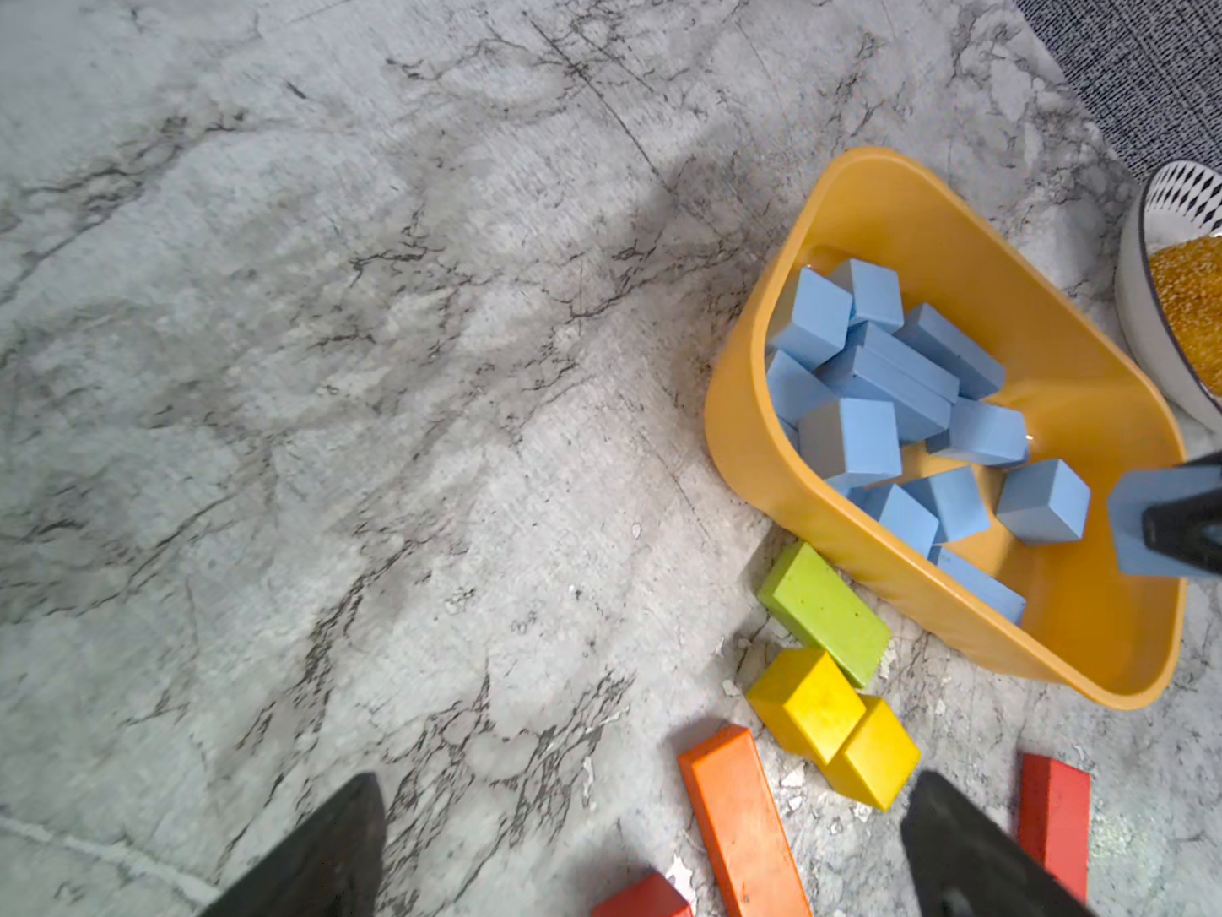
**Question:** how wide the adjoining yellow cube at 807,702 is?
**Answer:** 35 millimetres

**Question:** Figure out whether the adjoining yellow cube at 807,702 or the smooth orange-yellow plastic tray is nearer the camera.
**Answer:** the adjoining yellow cube

